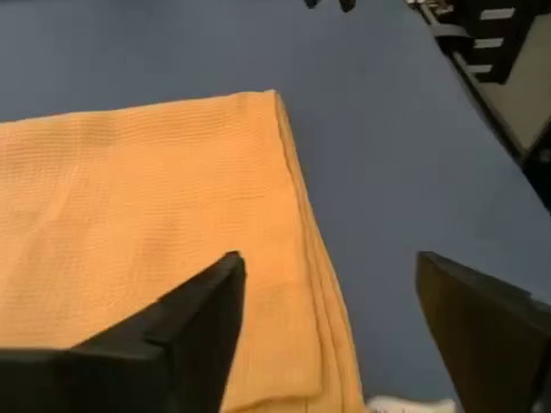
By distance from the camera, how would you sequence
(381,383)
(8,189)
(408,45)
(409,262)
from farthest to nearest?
(408,45) → (8,189) → (409,262) → (381,383)

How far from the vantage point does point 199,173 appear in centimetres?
25.7

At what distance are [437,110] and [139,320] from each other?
28.7 cm

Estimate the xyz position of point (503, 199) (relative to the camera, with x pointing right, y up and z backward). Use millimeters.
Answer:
(143, 5, -225)

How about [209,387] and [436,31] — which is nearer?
[209,387]

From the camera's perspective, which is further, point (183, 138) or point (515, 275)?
point (183, 138)

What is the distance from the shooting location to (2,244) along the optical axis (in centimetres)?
22.6

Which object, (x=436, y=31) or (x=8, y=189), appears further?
(x=436, y=31)

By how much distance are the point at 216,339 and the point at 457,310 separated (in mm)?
54

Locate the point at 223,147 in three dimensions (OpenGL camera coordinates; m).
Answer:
(-0.038, 0.043, -0.274)

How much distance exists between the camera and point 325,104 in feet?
0.997

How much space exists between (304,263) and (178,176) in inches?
4.39

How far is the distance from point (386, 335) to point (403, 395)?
2.7 cm

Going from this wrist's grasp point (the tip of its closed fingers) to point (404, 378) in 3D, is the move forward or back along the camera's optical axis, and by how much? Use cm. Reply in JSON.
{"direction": "forward", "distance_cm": 5.5}

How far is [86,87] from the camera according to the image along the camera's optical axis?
345 mm

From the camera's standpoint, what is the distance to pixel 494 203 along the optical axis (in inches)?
8.78

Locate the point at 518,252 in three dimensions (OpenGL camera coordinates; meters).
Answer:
(0.136, -0.026, -0.200)

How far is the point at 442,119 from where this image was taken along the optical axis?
281 mm

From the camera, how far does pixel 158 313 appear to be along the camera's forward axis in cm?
6.9

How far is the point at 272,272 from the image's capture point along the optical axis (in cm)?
20.3

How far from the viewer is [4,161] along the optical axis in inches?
10.65

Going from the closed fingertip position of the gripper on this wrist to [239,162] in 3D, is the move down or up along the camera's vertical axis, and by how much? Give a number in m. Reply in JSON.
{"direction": "up", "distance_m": 0.051}

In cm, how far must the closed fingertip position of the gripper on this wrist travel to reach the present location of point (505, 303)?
4.9

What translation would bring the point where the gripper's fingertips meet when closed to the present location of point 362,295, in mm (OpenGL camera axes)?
(30, -26, -83)

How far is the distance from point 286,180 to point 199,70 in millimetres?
172

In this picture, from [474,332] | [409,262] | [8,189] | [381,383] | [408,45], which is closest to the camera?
[474,332]

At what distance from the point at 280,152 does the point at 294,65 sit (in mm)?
125
